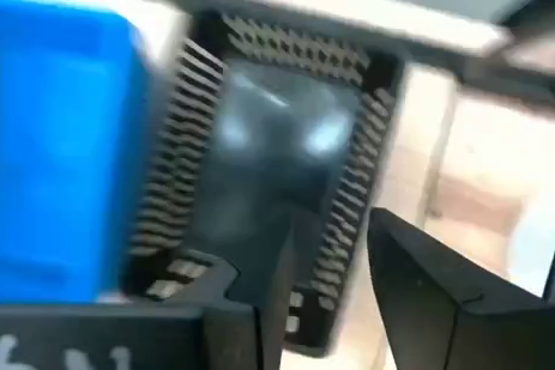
the black basket @ x=279, y=170 left/right from fingers (mm): 19 to the left
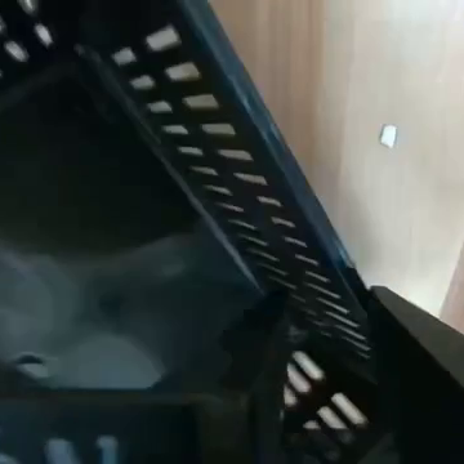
the black basket @ x=66, y=221 left/right from fingers (mm): 80 to the left
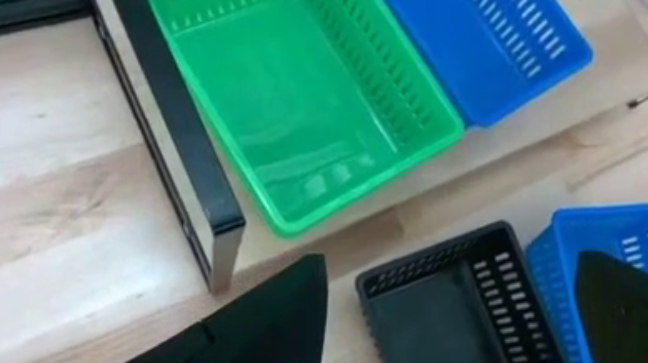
the green basket @ x=289, y=52 left/right from fingers (mm): 80 to the left
